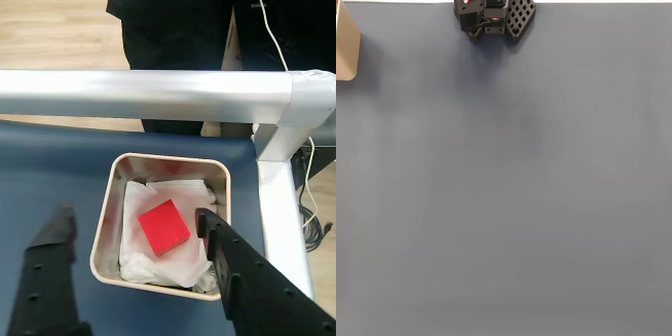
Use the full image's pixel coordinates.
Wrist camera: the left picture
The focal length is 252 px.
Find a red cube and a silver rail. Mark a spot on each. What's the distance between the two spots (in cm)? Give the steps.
Red cube: at (164, 227), depth ≈ 17.2 cm
Silver rail: at (87, 94), depth ≈ 18.4 cm
Difference in the image plane ≈ 10.8 cm
Depth difference = 18.4 − 17.2 = 1.2 cm
Straight-line distance = √(difference in the image plane² + depth difference²) = √(10.8² + 1.2²) = 10.9 cm
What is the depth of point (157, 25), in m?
0.522
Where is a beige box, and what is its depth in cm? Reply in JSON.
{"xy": [103, 238], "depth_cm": 15.8}
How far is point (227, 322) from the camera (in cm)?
18.3
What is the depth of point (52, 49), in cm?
155.0
